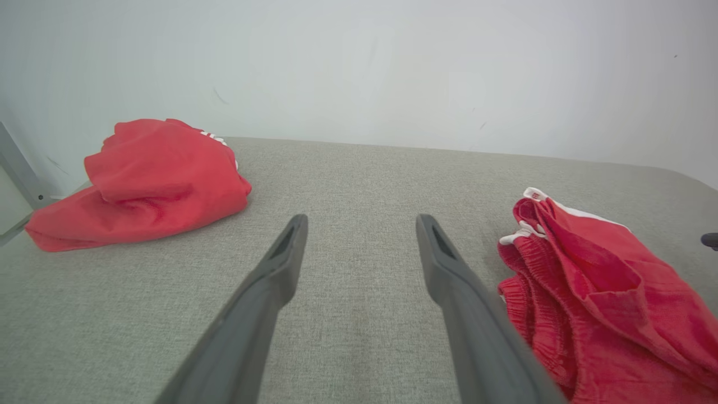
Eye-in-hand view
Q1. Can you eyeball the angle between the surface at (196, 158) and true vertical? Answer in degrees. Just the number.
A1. 79

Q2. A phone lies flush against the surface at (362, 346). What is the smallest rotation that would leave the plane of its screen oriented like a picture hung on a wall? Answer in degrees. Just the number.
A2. 90

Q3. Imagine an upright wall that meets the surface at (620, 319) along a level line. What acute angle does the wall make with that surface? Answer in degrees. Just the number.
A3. 14

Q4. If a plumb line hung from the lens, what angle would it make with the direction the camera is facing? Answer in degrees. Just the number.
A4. 49

